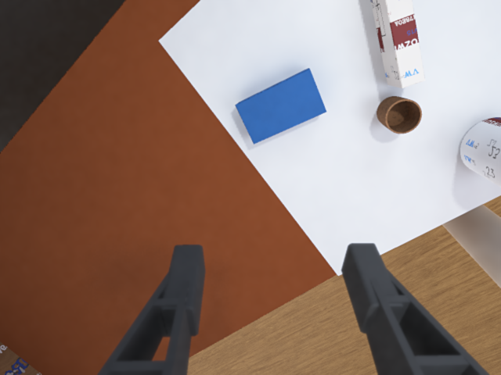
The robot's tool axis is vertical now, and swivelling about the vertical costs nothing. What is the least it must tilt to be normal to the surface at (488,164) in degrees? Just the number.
90
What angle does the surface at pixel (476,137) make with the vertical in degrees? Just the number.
0
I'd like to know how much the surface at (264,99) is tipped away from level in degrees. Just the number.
0
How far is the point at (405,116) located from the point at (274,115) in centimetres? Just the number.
17.1
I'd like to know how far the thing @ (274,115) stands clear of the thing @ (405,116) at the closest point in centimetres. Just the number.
6.8
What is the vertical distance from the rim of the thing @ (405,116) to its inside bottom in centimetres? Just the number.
4.0
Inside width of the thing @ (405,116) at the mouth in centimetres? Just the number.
3.7
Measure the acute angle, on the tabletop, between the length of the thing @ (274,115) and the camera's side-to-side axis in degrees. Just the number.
26
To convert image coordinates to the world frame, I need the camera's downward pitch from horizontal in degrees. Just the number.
67
